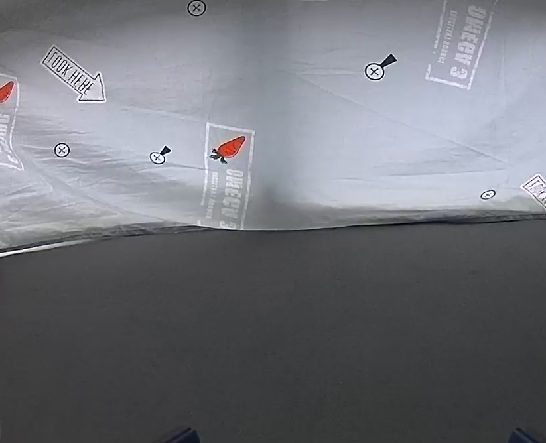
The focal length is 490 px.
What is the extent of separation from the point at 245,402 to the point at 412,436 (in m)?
0.18

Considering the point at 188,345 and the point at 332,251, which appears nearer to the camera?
the point at 188,345

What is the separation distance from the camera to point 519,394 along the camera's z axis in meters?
0.44

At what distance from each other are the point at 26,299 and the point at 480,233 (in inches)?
31.12

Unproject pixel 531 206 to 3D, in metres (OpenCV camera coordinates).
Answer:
(0.483, -0.042, 0.831)

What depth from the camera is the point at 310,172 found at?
0.83 metres

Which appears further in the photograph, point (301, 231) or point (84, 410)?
point (301, 231)

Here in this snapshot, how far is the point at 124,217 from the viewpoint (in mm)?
912

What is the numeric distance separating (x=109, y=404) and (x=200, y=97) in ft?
1.65

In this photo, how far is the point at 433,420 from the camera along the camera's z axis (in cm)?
42.9

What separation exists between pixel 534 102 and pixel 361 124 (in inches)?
11.90

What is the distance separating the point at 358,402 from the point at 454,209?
1.622 feet

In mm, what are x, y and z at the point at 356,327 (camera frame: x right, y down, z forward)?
(102, 131, 584)

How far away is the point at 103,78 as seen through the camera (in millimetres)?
801

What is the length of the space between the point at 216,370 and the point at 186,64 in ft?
1.63

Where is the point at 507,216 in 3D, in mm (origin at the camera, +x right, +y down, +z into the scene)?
(435, -20, 842)

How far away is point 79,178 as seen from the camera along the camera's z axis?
88.5cm

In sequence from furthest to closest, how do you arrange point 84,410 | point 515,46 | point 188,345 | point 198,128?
1. point 198,128
2. point 515,46
3. point 188,345
4. point 84,410

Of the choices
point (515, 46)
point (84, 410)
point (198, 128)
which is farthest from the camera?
point (198, 128)

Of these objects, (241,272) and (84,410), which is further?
(241,272)

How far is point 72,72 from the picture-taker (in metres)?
0.80

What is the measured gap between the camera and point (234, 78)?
0.77 m

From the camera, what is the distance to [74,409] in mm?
495
